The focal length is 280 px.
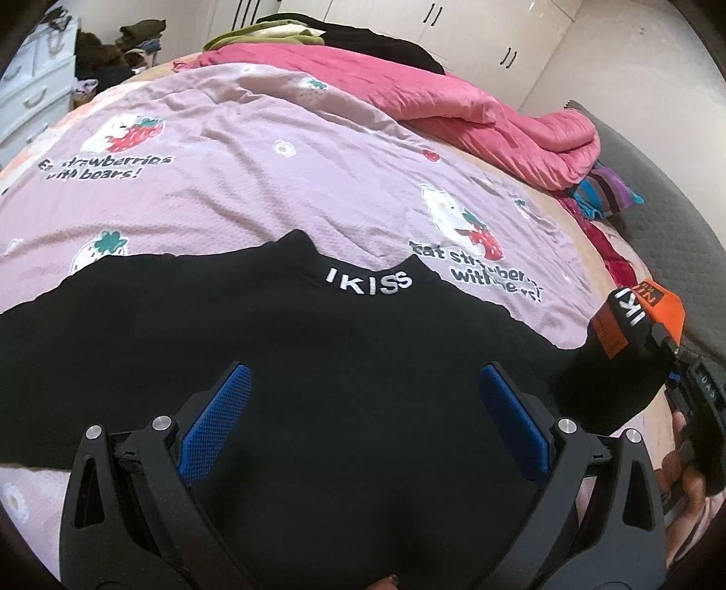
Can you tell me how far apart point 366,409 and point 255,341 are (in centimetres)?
9.2

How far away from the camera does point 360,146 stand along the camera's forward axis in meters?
0.43

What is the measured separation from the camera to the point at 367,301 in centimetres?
24.9

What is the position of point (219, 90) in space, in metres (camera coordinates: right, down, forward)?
(-0.259, -0.361, 0.360)

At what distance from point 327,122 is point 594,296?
2.299ft

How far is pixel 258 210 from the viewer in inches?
10.26

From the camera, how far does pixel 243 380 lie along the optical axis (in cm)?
10.7

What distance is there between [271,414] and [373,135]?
0.54 metres

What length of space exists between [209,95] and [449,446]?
0.61 meters

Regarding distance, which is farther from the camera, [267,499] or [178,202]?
[178,202]

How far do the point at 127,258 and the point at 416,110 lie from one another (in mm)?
705

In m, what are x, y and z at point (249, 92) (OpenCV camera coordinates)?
(-0.206, -0.359, 0.385)

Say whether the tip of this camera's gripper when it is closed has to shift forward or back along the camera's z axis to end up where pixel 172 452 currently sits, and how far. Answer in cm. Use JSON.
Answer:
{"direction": "back", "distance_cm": 7.4}

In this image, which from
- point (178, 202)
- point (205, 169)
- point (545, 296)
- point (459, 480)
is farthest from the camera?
point (545, 296)

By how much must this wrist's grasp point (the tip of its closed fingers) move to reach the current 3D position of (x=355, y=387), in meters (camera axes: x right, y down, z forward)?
(-0.005, 0.036, 0.062)

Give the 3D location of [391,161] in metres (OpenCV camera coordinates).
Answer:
(0.050, -0.224, 0.454)

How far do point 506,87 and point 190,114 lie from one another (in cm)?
276.9

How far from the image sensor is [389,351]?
0.22 meters

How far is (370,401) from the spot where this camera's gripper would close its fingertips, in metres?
0.07

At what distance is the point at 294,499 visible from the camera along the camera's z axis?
129mm

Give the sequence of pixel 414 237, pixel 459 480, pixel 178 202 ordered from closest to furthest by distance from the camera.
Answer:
pixel 459 480 < pixel 178 202 < pixel 414 237

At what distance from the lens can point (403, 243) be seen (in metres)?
0.33

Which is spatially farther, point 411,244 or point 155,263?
point 411,244

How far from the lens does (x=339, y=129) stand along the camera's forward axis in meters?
0.43

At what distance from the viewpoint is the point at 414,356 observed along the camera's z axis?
23.0cm

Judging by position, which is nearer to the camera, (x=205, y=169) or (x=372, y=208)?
(x=205, y=169)

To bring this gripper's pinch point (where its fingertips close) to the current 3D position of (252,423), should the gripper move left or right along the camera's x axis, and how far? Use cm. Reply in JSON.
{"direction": "left", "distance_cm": 6.7}
